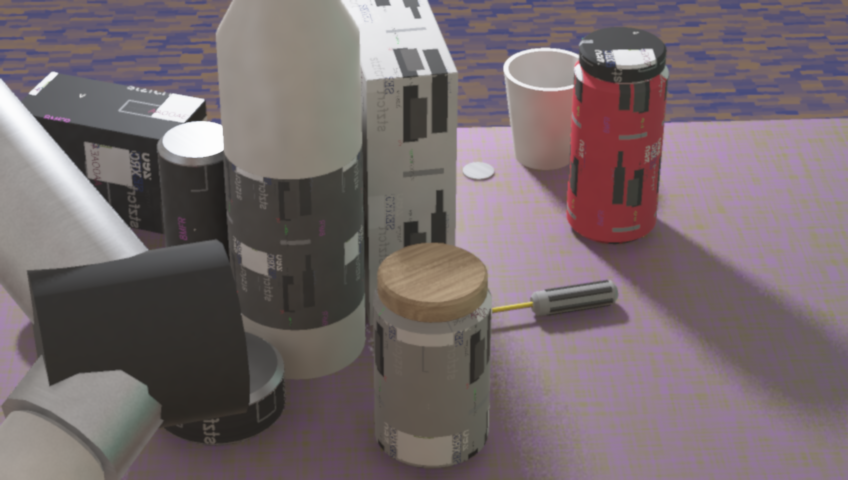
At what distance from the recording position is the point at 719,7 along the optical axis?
3441 mm

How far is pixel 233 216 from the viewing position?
1.214m

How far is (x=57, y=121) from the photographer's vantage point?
138.0cm

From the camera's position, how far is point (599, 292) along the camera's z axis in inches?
51.86

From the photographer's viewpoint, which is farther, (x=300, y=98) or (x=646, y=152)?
(x=646, y=152)

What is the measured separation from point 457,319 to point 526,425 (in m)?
0.128

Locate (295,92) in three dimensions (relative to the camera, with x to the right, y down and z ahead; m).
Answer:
(-0.077, -0.088, 1.141)

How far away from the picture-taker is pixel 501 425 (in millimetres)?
1220

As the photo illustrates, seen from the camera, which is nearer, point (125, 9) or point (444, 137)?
point (444, 137)

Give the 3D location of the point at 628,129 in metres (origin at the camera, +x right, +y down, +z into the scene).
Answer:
(0.143, -0.077, 1.335)

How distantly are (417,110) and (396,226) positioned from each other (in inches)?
3.47

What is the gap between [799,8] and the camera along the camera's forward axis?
135.38 inches

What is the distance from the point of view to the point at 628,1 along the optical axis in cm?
346.0

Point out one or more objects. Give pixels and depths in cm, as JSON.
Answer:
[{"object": "jar", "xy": [432, 355], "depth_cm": 112.9}]

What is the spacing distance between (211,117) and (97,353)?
2.167 metres

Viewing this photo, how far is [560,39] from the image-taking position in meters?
3.335

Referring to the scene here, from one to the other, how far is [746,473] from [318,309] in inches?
11.41

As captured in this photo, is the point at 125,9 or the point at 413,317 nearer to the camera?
the point at 413,317
